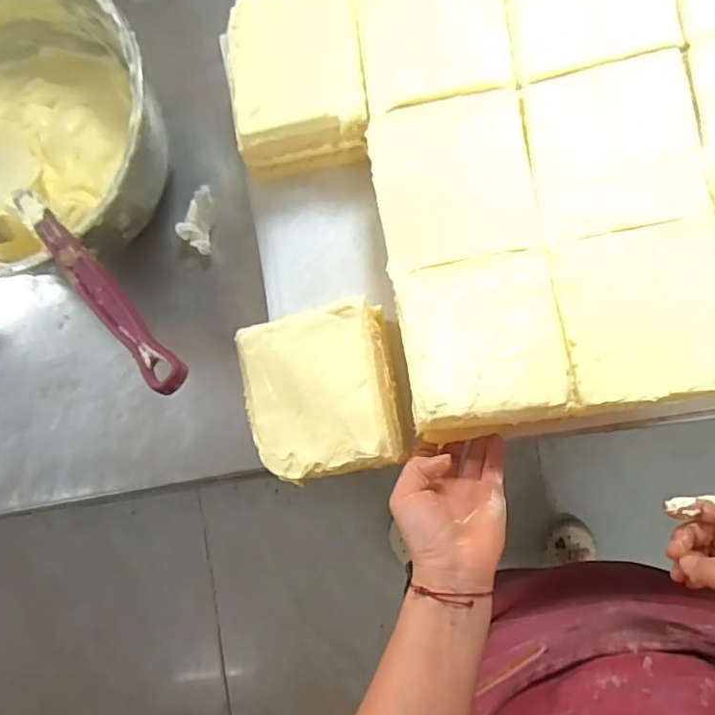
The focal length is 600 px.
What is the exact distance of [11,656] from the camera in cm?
135.2

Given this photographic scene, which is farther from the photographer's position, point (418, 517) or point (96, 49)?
point (96, 49)

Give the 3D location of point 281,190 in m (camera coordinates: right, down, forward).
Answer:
(-0.062, -0.137, 0.548)

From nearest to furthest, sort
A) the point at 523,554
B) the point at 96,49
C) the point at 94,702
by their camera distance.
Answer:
the point at 96,49, the point at 523,554, the point at 94,702

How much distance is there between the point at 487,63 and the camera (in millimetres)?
478

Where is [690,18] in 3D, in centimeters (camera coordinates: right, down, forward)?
(23.3, -23.0, 44.4)

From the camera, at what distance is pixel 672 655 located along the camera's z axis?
0.371m

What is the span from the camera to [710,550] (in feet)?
1.254

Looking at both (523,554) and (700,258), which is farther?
(523,554)

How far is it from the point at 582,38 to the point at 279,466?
15.15 inches

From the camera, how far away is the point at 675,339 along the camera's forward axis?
0.413m

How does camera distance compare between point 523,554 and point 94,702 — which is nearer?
point 523,554

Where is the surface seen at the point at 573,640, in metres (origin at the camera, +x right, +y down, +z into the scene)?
(0.170, 0.223, 0.436)

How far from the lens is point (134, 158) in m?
0.514

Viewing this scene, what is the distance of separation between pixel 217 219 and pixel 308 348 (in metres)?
0.213

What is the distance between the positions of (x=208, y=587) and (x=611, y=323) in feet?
3.826

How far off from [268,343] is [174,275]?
189 millimetres

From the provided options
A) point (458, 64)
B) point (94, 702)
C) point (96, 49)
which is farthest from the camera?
point (94, 702)

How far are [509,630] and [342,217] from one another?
0.407 m

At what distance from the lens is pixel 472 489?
0.439 metres

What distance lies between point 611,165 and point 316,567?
3.417ft

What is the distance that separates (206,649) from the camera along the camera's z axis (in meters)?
1.301

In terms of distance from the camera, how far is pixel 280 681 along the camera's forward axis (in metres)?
1.243
